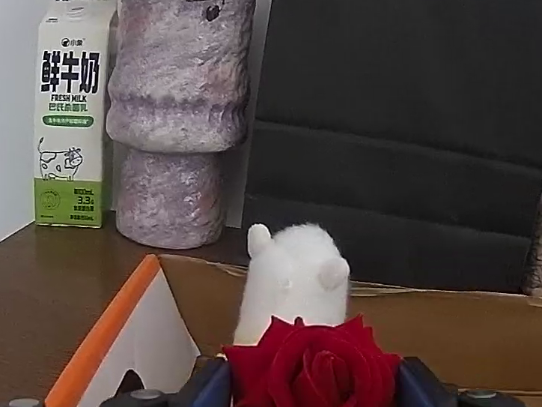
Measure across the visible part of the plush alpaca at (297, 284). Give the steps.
Physical span ≈ 4.8 cm
Edges: (245, 284), (349, 285)
Span in pixels = √((349 − 245)² + (285 − 284)²) = 104 px
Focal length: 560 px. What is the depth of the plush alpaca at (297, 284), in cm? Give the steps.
Distance = focal length × physical span / span in pixels = 560 × 4.8 / 104 = 25.8 cm
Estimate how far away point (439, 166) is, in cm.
45.6
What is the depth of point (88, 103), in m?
0.486
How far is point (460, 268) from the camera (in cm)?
47.7
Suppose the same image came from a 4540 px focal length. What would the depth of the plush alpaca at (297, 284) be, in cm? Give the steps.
Distance = focal length × physical span / span in pixels = 4540 × 4.8 / 104 = 209.5 cm
